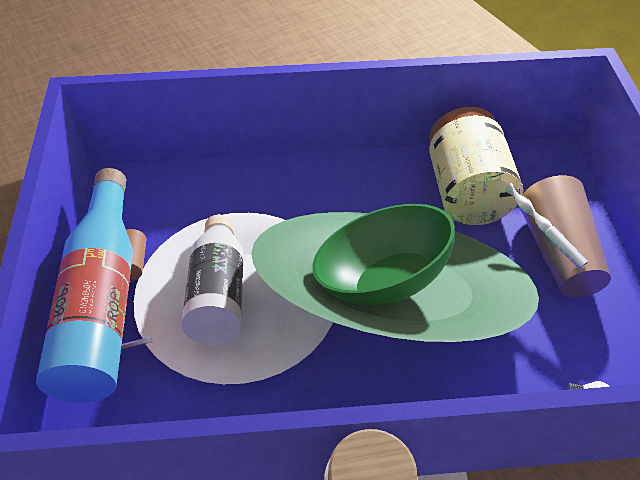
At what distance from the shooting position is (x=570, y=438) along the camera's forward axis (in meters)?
0.521

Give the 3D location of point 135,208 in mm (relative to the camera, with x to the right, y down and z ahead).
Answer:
(-203, -35, 739)

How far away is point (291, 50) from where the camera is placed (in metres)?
0.921

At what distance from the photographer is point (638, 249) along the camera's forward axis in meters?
0.677

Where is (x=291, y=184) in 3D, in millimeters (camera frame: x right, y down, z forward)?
(-32, -63, 761)

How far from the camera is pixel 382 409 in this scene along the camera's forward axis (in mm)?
469

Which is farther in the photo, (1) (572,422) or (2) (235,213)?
(2) (235,213)

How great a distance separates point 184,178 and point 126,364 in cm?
23.7

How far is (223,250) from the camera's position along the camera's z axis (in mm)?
625

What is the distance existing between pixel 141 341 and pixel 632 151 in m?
0.515

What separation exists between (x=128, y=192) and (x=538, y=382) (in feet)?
1.559

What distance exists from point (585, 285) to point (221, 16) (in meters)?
0.634

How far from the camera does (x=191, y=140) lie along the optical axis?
0.764 metres

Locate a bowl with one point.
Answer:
(385,254)

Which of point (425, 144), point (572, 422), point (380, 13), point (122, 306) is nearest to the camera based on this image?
point (572, 422)

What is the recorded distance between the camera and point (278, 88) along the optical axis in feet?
2.348

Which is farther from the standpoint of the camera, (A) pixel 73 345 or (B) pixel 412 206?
(B) pixel 412 206

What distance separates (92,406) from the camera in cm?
59.6
